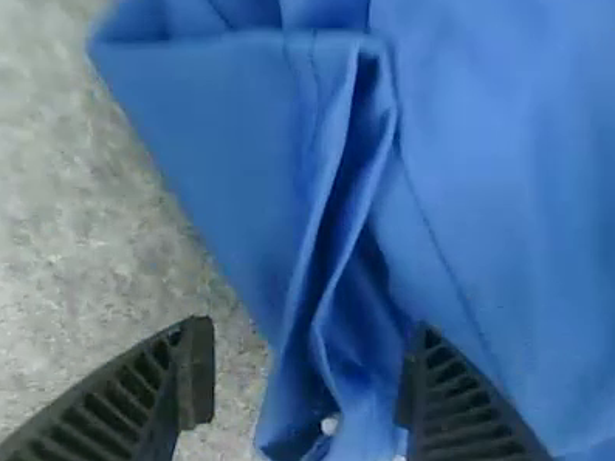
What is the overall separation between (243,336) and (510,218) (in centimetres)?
7.1

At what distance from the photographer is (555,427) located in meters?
0.165

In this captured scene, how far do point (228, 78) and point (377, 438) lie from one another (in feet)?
0.262

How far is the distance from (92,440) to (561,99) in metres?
0.111

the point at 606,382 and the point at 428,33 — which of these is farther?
the point at 606,382

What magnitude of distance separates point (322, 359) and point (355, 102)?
51 millimetres

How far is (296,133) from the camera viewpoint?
0.135m

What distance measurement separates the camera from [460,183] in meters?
0.150

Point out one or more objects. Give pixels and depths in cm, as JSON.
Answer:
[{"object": "blue shirt", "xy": [508, 119], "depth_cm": 14.7}]

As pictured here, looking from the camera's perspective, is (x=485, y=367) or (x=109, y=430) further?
(x=485, y=367)

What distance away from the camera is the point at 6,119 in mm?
160

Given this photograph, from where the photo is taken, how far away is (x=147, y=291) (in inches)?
6.80

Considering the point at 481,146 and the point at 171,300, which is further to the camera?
the point at 171,300

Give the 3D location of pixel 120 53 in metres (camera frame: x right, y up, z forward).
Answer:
(-0.038, 0.036, 0.141)

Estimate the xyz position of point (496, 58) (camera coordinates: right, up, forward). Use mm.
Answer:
(38, 35, 143)

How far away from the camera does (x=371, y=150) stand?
141 millimetres

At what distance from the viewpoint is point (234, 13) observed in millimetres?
149

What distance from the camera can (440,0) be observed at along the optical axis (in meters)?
0.135
